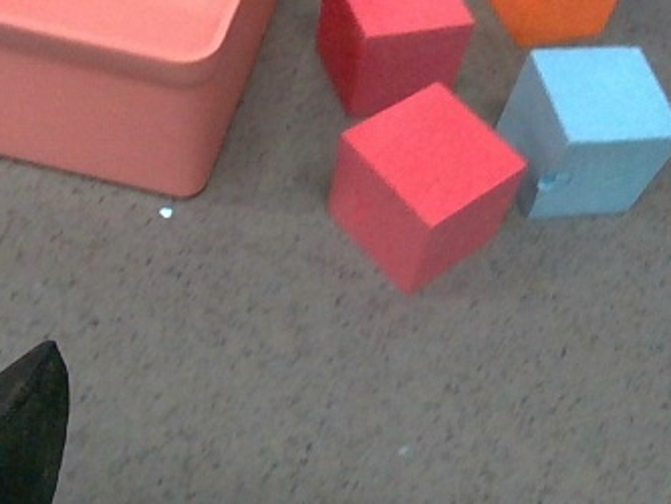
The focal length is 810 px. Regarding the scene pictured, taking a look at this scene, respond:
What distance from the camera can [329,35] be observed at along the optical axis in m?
0.430

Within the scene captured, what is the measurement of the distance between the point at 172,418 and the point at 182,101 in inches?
4.96

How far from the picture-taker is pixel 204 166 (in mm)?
366

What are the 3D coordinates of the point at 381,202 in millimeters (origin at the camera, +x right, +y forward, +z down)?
(20, 344, -21)

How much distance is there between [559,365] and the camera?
1.179 ft

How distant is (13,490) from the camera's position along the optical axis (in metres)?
0.085

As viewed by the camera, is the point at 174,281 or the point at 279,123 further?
the point at 279,123

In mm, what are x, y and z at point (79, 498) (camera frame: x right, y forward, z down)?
(-95, 299, 92)

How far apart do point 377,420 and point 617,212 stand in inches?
6.92

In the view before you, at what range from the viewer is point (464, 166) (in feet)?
1.123

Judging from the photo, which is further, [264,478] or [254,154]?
[254,154]

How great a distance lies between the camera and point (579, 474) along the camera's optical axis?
0.331 metres

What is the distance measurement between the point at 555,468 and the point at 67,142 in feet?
0.827

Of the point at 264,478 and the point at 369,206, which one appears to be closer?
the point at 264,478

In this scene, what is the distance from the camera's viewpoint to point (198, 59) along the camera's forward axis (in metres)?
0.295

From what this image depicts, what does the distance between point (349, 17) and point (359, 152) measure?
91mm

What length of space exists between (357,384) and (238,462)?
6.0 cm

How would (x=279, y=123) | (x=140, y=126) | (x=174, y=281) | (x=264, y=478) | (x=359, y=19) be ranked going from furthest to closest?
(x=279, y=123) > (x=359, y=19) > (x=174, y=281) > (x=140, y=126) > (x=264, y=478)

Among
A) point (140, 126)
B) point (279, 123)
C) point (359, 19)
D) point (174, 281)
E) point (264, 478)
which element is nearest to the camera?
point (264, 478)

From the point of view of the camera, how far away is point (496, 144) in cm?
35.2

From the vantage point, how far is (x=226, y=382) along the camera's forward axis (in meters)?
0.334

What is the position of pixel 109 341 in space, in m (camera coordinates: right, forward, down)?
(-0.095, 0.337, 0.037)
